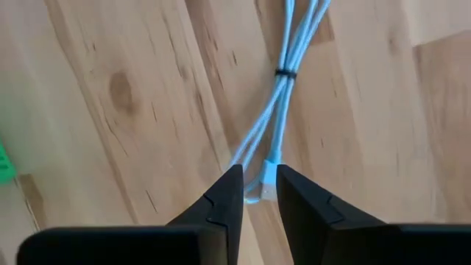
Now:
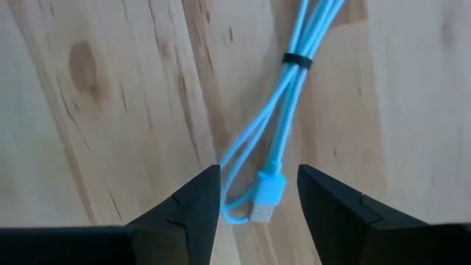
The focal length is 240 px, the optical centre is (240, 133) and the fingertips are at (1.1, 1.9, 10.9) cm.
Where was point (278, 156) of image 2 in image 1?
[278, 146]
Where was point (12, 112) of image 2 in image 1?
[65, 133]
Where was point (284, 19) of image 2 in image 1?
[273, 43]
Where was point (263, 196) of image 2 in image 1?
[269, 178]
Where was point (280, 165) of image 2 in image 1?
[280, 153]
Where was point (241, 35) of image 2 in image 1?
[242, 58]
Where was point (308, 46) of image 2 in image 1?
[293, 61]
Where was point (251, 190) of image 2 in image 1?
[259, 175]
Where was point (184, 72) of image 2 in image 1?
[200, 89]
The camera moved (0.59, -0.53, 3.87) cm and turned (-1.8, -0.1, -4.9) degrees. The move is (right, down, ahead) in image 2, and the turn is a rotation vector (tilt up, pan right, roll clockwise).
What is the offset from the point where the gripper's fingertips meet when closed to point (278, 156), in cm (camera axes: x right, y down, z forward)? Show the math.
In image 1: (278, 146)
Lens distortion: small
With the camera's turn undone = (278, 146) rotated by (1.8, 0.1, 4.9) degrees = (277, 142)
Parallax in y = 142 − 156 = -14 px
Pixels from centre = 142 − 133 = 9 px
Depth = (focal length × move down − pixels from centre × move ahead) ÷ parallax = (240 × (-0.53) − 9 × 3.87) ÷ (-14) = (-127.2 − 34.83) ÷ (-14) = -162.03 ÷ (-14) = 11.6 cm
Right of the camera = (x − centre x) × depth ÷ focal length = (278 − 240) × 11.6 ÷ 240 = 1.8 cm
Down from the camera = (y − centre y) × depth ÷ focal length = (156 − 133) × 11.6 ÷ 240 = 1.1 cm
Offset = (right, down, depth) − fingertips = (1.8, 1.1, 11.6) − (1.1, 1.9, 10.9) = (0.7, -0.8, 0.7) cm
Between the fingers? maybe
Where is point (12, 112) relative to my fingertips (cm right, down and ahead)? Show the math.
In image 1: (65, 133)
Lens distortion: small
With the camera's turn undone = (65, 133) rotated by (1.8, 0.1, 4.9) degrees = (66, 111)
Parallax in x = 66 − 12 = 54 px
Pixels from centre = 66 − 240 = -174 px
Depth = (focal length × move right − pixels from centre × move ahead) ÷ parallax = (240 × 0.59 − (-174) × 3.87) ÷ 54 = (141.6 − (-673.38)) ÷ 54 = 814.98 ÷ 54 = 15.1 cm
Right of the camera ≈ -14.5 cm
Down from the camera ≈ -1.3 cm
Offset = (right, down, depth) − fingertips = (-14.5, -1.3, 15.1) − (1.1, 1.9, 10.9) = (-15.6, -3.2, 4.2) cm
Between the fingers? no
